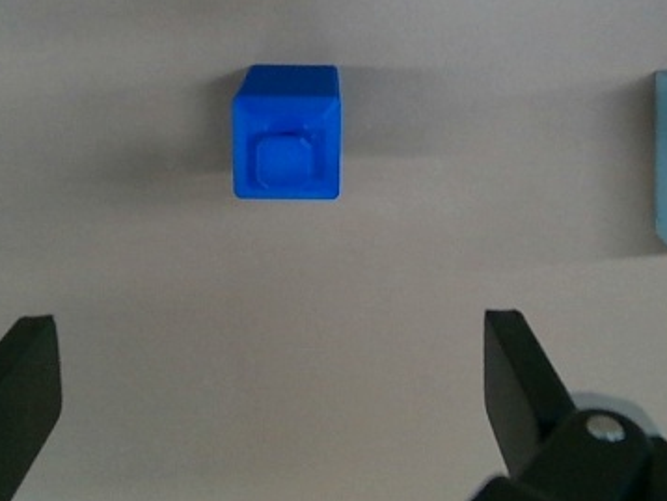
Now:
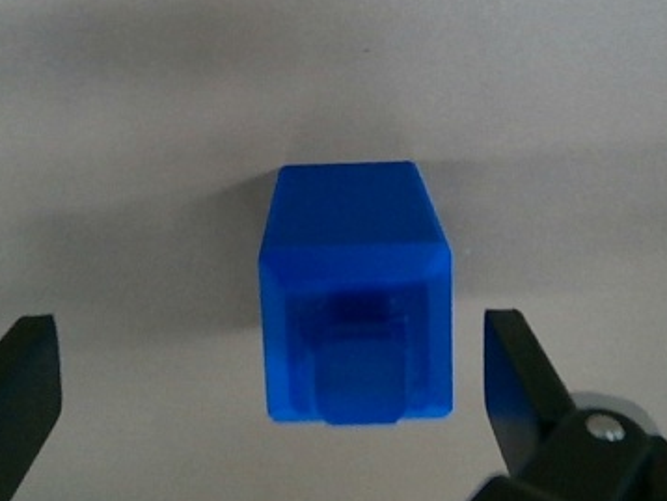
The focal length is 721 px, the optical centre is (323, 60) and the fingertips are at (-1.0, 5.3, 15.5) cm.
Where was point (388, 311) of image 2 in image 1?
[303, 132]
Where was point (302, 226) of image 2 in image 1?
[259, 90]
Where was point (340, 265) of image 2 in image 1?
[278, 108]
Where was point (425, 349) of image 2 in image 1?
[322, 157]
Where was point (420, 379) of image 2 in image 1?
[318, 174]
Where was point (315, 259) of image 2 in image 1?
[266, 105]
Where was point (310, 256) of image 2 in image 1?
[263, 102]
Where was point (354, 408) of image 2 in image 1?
[282, 183]
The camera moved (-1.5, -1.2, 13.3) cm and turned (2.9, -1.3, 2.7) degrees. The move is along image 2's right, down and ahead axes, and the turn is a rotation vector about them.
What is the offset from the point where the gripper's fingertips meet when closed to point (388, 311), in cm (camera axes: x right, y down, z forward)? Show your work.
In image 1: (303, 132)
Lens distortion: small
Without the rotation = (303, 132) rotated by (-2.9, 1.3, -2.7) degrees = (324, 170)
Shift in y = 170 - 311 = -141 px
Pixels from centre = 170 - 60 = 110 px
Depth = (focal length * move down - pixels from centre * move ahead) / shift = (721 * (-1.2) - 110 * 13.3) / (-141) = (-865.2 - 1463) / (-141) = -2328.2 / (-141) = 16.5 cm
Right of the camera = (x - centre x) * depth / focal length = (388 - 323) * 16.5 / 721 = 1.5 cm
Down from the camera = (y - centre y) * depth / focal length = (311 - 60) * 16.5 / 721 = 5.7 cm
From the fingertips = (right, down, depth) - fingertips = (1.5, 5.7, 16.5) - (-1.0, 5.3, 15.5) = (2.5, 0.4, 1.0) cm
Between the fingers? maybe
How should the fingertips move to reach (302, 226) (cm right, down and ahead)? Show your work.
In image 1: (259, 90)
Lens distortion: small
Without the rotation = (259, 90) rotated by (-2.9, 1.3, -2.7) degrees = (278, 129)
Shift in y = 129 - 226 = -97 px
Pixels from centre = 129 - 60 = 69 px
Depth = (focal length * move down - pixels from centre * move ahead) / shift = (721 * (-1.2) - 69 * 13.3) / (-97) = (-865.2 - 917.7) / (-97) = -1782.9 / (-97) = 18.4 cm
Right of the camera = (x - centre x) * depth / focal length = (302 - 323) * 18.4 / 721 = -0.5 cm
Down from the camera = (y - centre y) * depth / focal length = (226 - 60) * 18.4 / 721 = 4.2 cm
From the fingertips = (right, down, depth) - fingertips = (-0.5, 4.2, 18.4) - (-1.0, 5.3, 15.5) = (0.5, -1.1, 2.9) cm
Between the fingers? no
